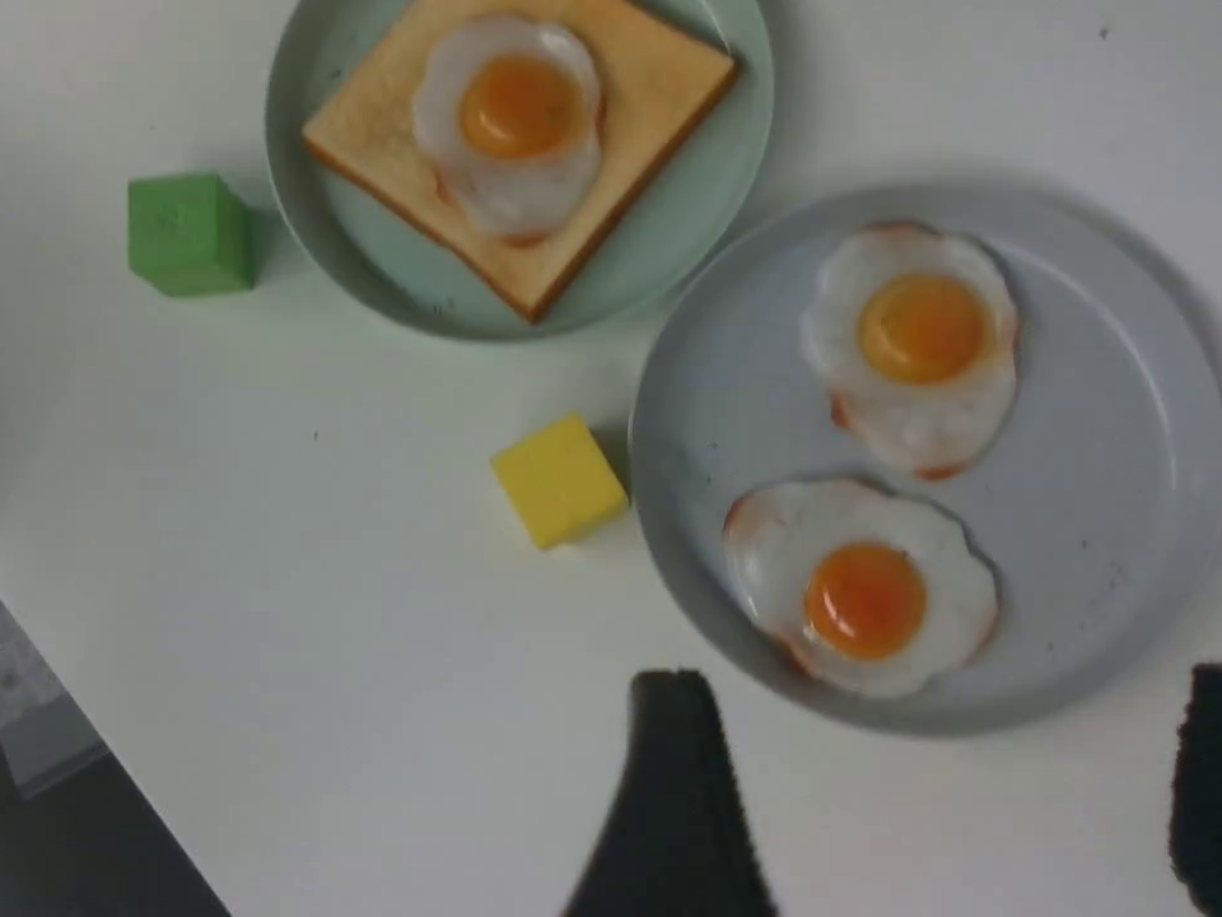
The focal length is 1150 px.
Please work out how wide the green block is.
Answer: 1.8 in.
How much is the width of the yellow cube?
Answer: 1.3 in.
Straight-line distance, the yellow cube at (556, 475) to the grey plate at (1088, 504)?
Answer: 7.0 in.
